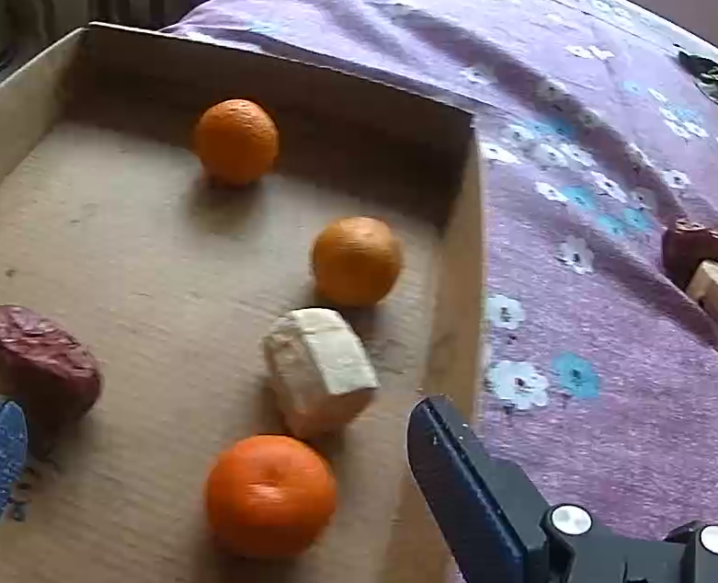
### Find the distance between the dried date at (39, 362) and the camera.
13.7 centimetres

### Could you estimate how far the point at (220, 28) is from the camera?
33.6 centimetres

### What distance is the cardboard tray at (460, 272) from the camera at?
21.2 centimetres

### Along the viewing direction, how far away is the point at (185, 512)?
14.8 centimetres

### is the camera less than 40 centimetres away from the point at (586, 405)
yes

